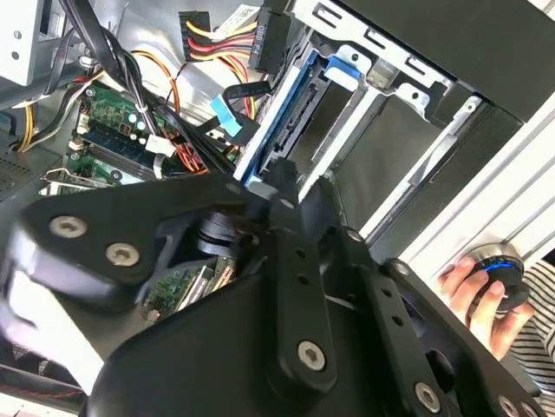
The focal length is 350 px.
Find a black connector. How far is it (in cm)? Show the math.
Location: (270, 36)
Endpoints: (255, 38), (286, 44)
Size in pixels = sqrt((286 - 255)**2 + (44 - 38)**2) = 32 px
Physical size ~ 1.3 cm
Distance from the camera = focal length * physical size / size in pixels = 350 * 1.3 / 32 = 14.2 cm
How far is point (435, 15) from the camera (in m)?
0.137
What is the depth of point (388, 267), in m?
0.117
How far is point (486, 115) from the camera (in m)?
0.157
